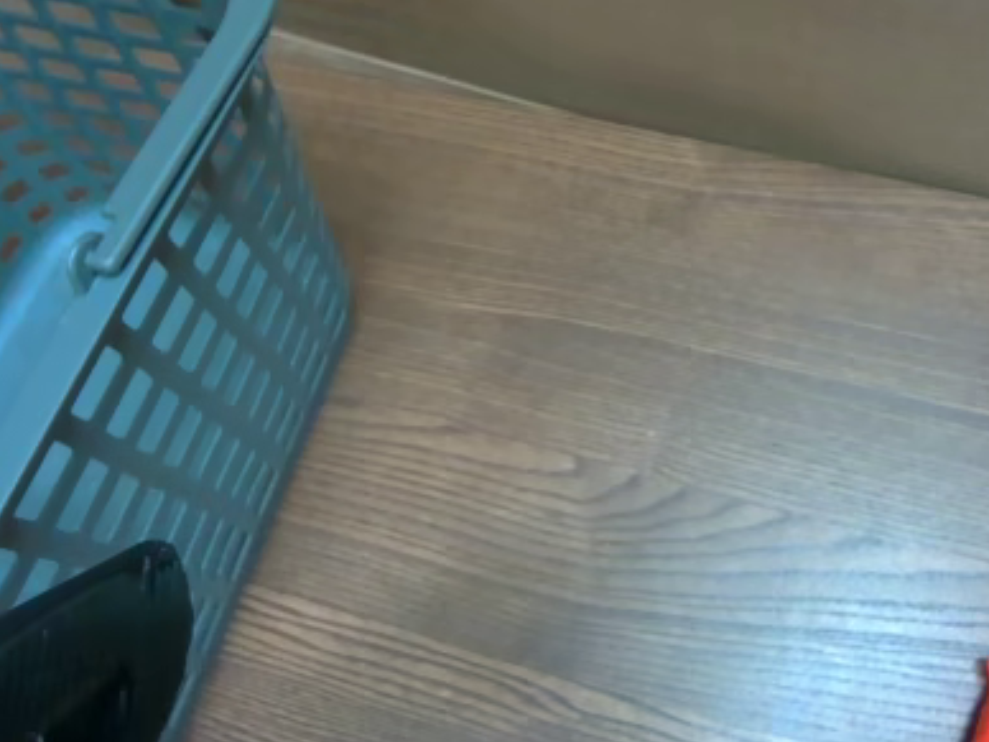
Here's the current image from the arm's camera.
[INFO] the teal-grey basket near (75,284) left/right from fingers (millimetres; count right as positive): -180
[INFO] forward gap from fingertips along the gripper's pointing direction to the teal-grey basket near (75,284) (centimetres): 17.8
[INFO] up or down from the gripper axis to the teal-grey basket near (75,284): down
